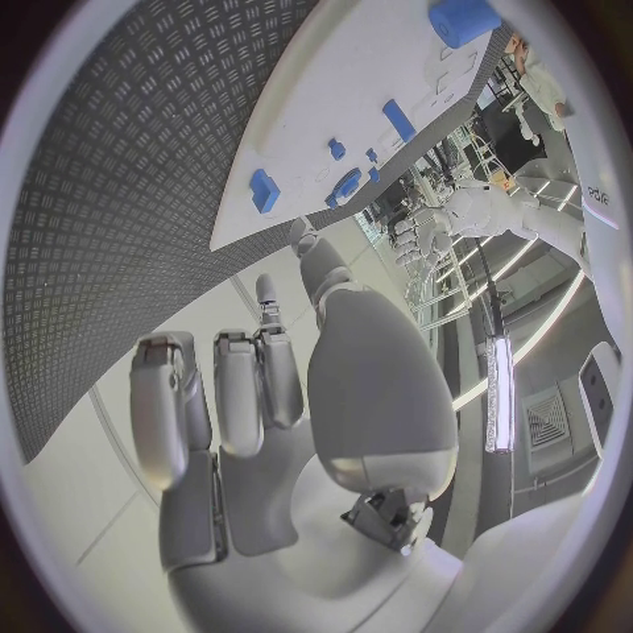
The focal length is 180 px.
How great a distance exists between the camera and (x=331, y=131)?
11.9cm

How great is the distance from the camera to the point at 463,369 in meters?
1.985

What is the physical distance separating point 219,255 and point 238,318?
0.762 m

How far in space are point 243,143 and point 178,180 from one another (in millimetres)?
47

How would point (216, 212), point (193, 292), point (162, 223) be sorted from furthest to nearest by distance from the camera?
point (193, 292), point (216, 212), point (162, 223)

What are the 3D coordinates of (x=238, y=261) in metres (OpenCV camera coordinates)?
(-0.116, -0.070, 0.267)

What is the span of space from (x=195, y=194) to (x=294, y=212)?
16.1cm

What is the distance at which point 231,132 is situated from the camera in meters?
0.085

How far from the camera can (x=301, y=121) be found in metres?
0.093

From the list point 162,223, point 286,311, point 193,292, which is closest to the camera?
point 162,223

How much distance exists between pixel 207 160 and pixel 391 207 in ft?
5.961

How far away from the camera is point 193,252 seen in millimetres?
159

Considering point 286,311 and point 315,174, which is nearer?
point 315,174

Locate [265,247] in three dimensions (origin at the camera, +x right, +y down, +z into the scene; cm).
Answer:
(-8.0, -9.9, 30.6)

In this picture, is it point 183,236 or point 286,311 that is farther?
point 286,311

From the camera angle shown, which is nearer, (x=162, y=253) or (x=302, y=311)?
(x=162, y=253)

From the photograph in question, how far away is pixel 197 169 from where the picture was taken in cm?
8.9

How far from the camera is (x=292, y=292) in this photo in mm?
1091

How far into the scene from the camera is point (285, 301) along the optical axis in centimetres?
106.7

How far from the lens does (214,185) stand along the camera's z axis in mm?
112

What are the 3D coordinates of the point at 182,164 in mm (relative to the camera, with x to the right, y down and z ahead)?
(-78, -75, 77)

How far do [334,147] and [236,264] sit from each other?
20.7cm

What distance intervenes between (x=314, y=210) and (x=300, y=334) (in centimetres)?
80.6
